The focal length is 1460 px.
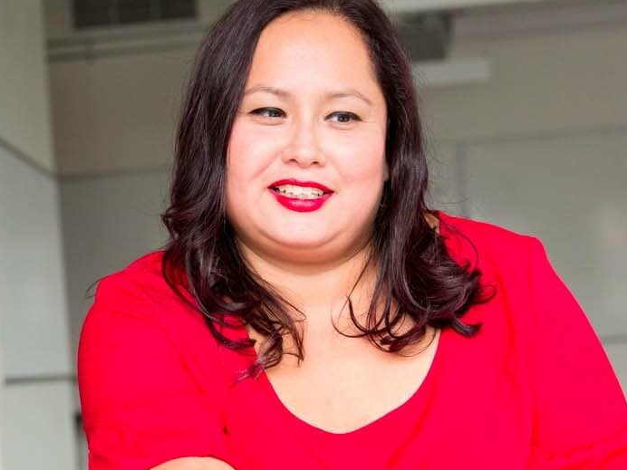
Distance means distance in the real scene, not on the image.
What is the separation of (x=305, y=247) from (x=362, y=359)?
148mm

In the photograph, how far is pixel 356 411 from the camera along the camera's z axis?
169 cm

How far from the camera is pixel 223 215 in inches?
70.4

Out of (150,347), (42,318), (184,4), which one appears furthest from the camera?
(184,4)

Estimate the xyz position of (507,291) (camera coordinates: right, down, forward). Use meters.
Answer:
(0.24, 0.07, 1.81)

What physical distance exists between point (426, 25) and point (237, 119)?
270 inches

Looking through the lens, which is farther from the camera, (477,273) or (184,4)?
(184,4)

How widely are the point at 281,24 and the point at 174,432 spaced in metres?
0.53

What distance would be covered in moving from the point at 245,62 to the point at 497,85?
27.1 ft

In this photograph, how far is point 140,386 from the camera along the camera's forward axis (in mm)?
1612

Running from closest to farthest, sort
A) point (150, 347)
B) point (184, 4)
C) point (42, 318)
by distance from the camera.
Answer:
point (150, 347)
point (42, 318)
point (184, 4)

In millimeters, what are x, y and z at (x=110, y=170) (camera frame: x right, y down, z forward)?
(-1385, -440, 9884)

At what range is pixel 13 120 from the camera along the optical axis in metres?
6.08

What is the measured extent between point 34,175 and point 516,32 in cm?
439

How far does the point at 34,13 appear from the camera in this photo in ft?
23.0

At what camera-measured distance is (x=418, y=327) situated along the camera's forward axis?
174 cm

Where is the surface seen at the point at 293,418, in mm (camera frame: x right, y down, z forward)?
(-24, 209, 1664)

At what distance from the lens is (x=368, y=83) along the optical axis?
5.86ft

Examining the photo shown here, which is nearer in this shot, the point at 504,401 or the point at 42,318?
the point at 504,401

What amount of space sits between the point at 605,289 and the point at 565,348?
8.16m

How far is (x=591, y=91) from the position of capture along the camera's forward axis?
32.5 feet

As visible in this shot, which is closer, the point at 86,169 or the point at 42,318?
the point at 42,318

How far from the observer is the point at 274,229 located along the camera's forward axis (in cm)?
171
